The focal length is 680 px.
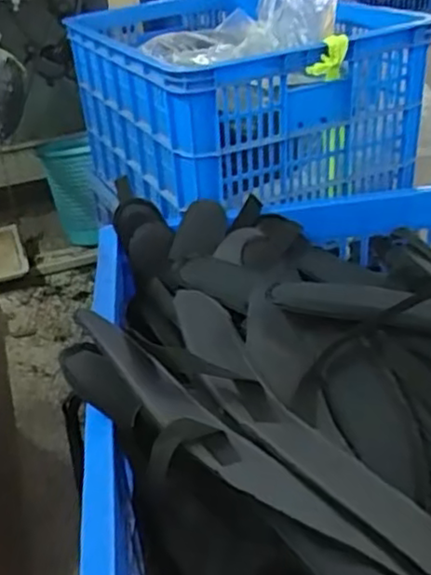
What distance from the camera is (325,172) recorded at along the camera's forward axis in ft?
3.397

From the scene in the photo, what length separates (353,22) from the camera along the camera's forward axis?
43.72 inches

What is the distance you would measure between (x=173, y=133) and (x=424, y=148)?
40.45 inches

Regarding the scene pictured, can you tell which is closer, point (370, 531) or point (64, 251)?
point (370, 531)

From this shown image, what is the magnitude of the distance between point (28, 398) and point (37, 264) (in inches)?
18.17

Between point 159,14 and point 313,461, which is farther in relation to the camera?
point 159,14

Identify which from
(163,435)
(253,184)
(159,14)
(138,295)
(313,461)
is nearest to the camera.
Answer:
(163,435)

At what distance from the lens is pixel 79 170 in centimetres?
148.8

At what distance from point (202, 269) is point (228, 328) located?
14.0 cm

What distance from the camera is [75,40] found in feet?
3.863

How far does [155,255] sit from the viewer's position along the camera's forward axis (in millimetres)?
889

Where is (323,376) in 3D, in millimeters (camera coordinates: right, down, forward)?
(109, 91, 706)

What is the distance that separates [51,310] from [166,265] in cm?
69.0

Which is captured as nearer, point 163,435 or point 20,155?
point 163,435

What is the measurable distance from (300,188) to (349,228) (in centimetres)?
10.8

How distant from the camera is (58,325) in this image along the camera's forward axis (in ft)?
4.748

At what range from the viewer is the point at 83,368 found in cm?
58.9

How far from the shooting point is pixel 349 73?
0.961m

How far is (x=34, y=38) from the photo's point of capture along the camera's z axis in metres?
1.654

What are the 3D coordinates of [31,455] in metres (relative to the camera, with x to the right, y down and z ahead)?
(-0.310, 0.282, 1.119)

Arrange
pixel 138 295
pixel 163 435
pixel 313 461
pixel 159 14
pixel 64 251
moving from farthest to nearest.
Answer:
pixel 64 251 → pixel 159 14 → pixel 138 295 → pixel 313 461 → pixel 163 435

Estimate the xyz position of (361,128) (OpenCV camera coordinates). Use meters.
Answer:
(0.213, -0.233, 1.007)
